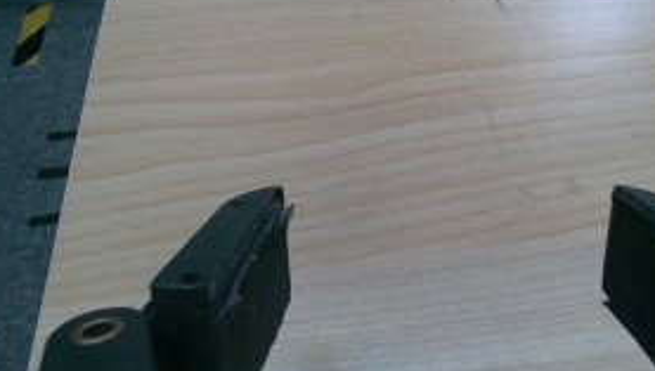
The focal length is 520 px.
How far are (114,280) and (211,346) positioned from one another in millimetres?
106

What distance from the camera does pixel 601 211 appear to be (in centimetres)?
16.3

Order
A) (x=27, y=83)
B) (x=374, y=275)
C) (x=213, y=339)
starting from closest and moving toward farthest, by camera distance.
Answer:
(x=213, y=339), (x=374, y=275), (x=27, y=83)

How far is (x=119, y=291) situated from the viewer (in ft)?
0.533

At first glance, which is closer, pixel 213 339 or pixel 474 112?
pixel 213 339

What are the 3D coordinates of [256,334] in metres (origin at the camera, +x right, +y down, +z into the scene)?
(-0.011, 0.024, 0.084)

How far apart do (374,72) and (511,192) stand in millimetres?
73

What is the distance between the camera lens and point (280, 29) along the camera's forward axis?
0.720 ft

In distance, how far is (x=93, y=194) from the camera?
183 millimetres

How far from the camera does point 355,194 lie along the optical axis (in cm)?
17.5

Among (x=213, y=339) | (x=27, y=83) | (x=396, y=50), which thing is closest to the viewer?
(x=213, y=339)

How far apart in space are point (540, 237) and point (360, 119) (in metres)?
0.077

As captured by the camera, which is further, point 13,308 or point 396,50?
point 13,308

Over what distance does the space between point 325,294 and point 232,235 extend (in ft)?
0.265

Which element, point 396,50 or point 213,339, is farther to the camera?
point 396,50

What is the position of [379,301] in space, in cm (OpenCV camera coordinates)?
(1.6, 3.5, 15.5)

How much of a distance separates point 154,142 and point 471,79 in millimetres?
121

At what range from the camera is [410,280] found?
0.518ft

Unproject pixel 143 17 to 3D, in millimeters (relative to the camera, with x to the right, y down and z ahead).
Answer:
(-77, -71, 229)

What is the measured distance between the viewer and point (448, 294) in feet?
0.506

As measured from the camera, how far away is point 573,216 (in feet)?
0.536

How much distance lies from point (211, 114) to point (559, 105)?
132mm

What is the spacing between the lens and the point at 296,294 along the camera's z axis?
0.159m
